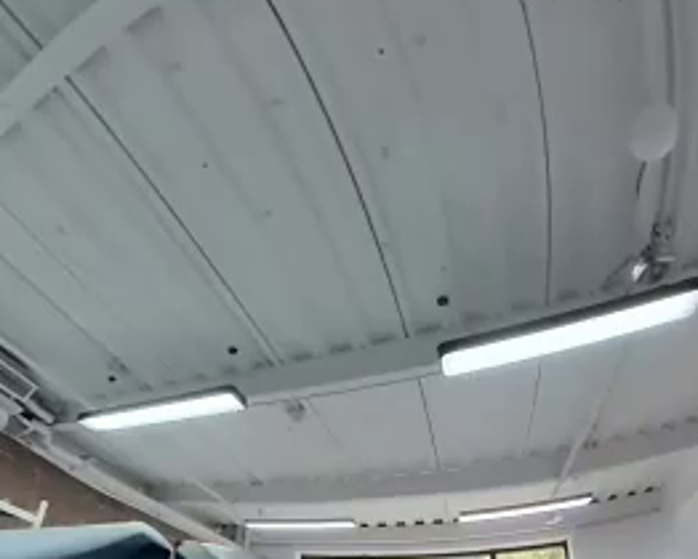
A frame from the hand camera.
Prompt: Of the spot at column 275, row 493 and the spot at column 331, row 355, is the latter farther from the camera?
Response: No

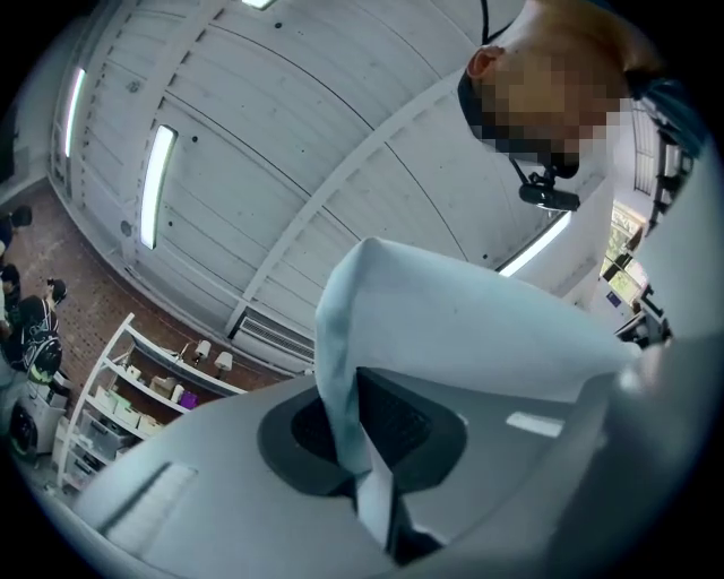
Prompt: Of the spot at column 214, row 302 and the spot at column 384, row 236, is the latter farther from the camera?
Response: No

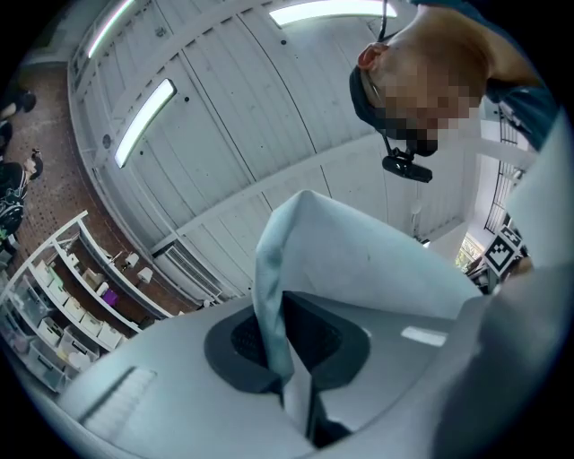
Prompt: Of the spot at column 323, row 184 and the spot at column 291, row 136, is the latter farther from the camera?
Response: No

